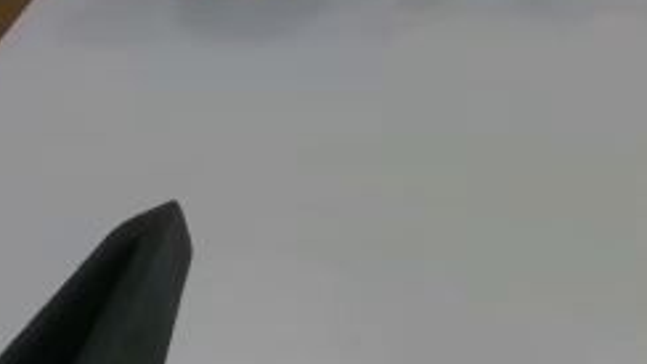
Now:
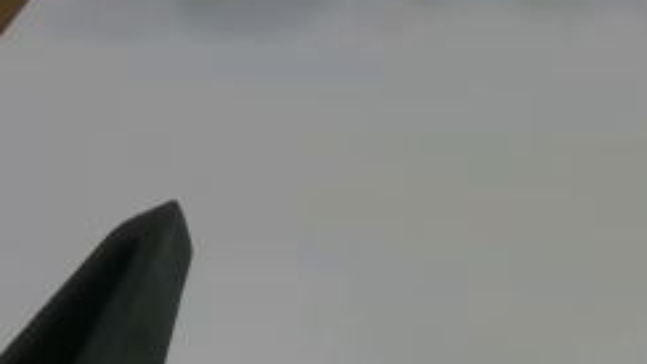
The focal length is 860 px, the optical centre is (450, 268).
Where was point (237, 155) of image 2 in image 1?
[234, 160]
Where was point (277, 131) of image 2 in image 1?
[273, 136]
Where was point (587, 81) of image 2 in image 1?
[583, 83]
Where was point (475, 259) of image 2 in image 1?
[472, 262]
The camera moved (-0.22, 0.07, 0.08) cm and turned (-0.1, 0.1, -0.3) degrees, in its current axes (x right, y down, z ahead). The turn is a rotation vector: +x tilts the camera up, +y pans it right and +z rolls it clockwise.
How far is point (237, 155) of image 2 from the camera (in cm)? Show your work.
In image 1: (234, 160)
Lens distortion: small
With the camera's turn undone = (234, 160) rotated by (0.1, -0.1, 0.3) degrees = (233, 157)
Parallax in x = 233 - 237 = -4 px, too small to triangulate
Estimated depth: about 37.8 cm
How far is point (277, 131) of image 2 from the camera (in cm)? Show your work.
In image 1: (273, 136)
Lens distortion: small
With the camera's turn undone = (273, 136) rotated by (0.1, -0.1, 0.3) degrees = (272, 133)
Parallax in x = 272 - 277 = -5 px, too small to triangulate
Estimated depth: about 39.0 cm
